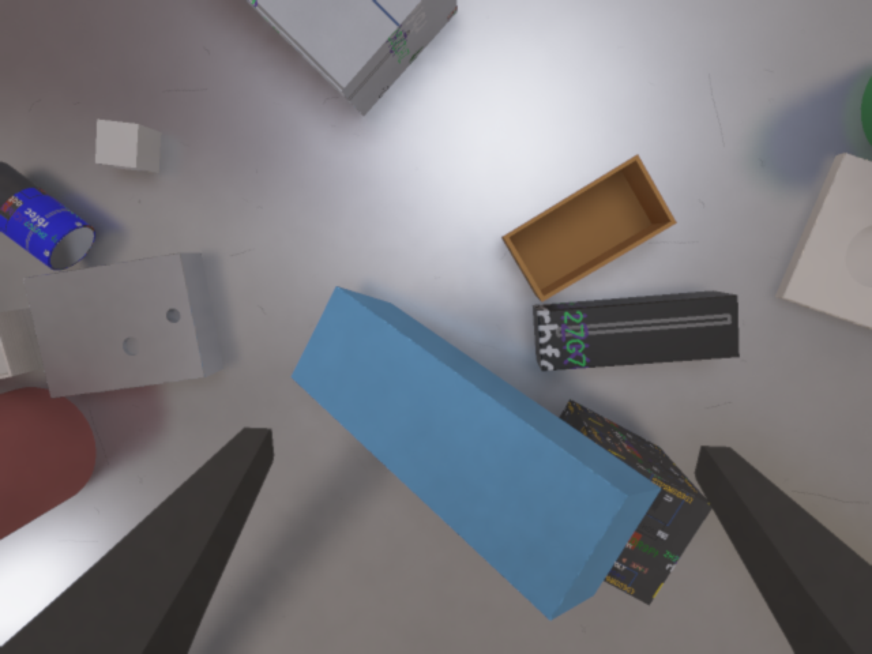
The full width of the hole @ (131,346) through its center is 0.011m.
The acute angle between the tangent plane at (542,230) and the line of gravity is 90 deg.
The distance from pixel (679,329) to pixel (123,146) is 0.315m.
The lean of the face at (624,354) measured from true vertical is 90 deg.
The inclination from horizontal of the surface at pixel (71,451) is 90 deg.
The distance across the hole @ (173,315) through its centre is 0.009m.
